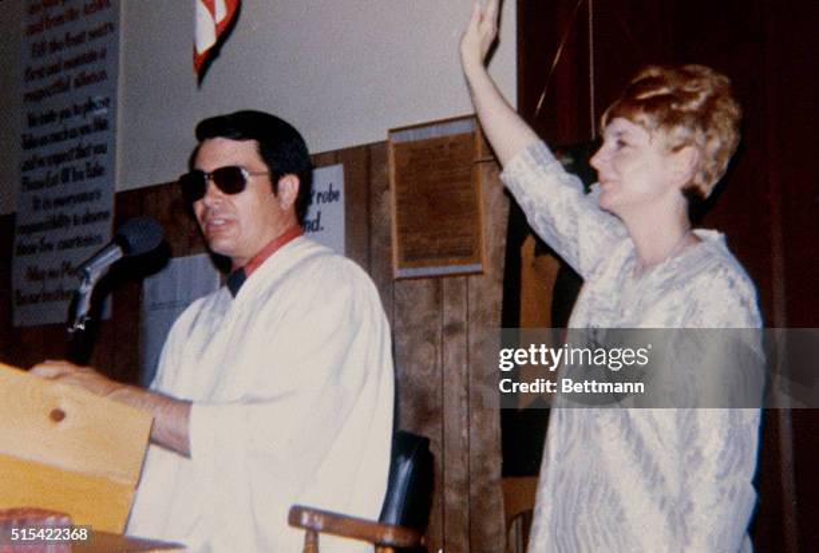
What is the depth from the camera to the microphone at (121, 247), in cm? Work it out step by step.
Edge pixels: (77, 269), (162, 226)
Real size parallel to the image plane ≈ 22.8 cm
Size in pixels = √((162 - 77)² + (269 - 226)²) = 95 px
Focal length ≈ 950 px
Depth = focal length × real size / size in pixels = 950 × 22.8 / 95 = 228.0 cm
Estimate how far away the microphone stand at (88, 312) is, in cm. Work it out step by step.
Edge pixels: (100, 273), (81, 365)
Real size parallel to the image plane ≈ 20.9 cm
Size in pixels = √((100 - 81)² + (365 - 273)²) = 94 px
Depth = focal length × real size / size in pixels = 950 × 20.9 / 94 = 211.2 cm
